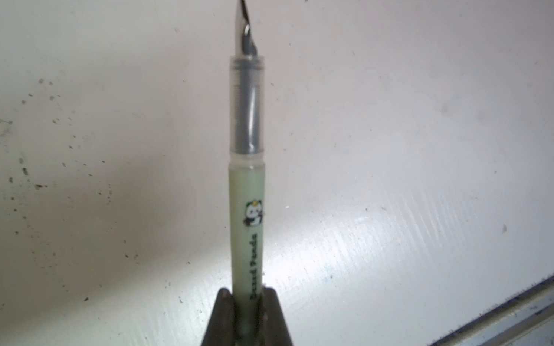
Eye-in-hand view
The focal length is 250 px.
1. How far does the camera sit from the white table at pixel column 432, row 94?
Approximately 0.221 m.
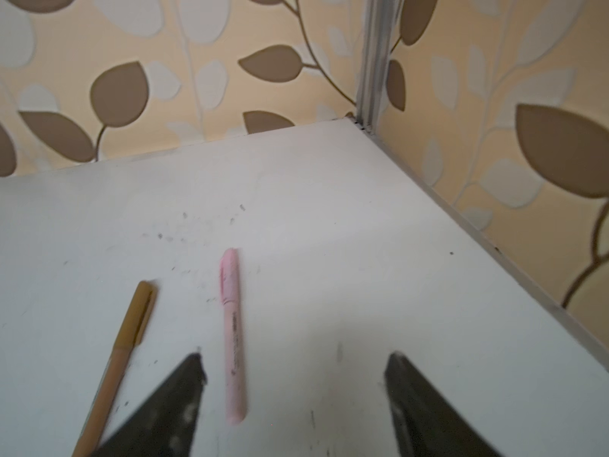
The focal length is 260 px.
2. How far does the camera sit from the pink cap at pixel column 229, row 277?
Approximately 0.242 m.
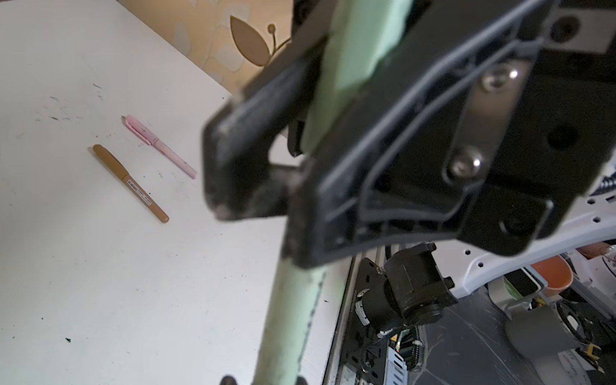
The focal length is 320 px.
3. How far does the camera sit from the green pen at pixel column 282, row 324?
Approximately 0.068 m.
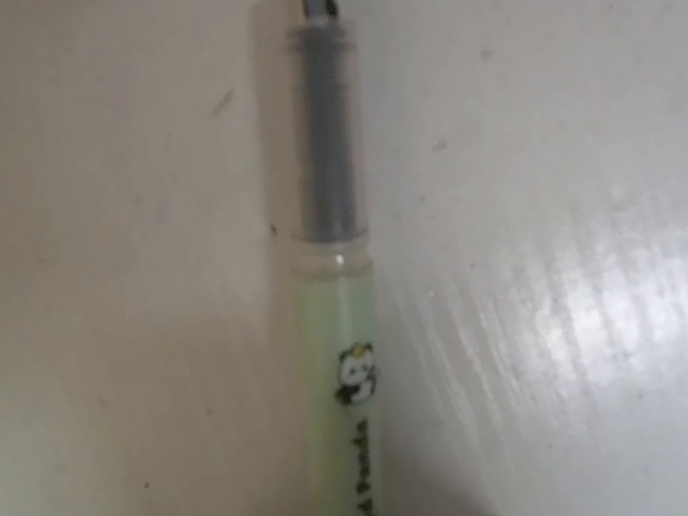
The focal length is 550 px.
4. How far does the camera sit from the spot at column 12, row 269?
Approximately 0.087 m.
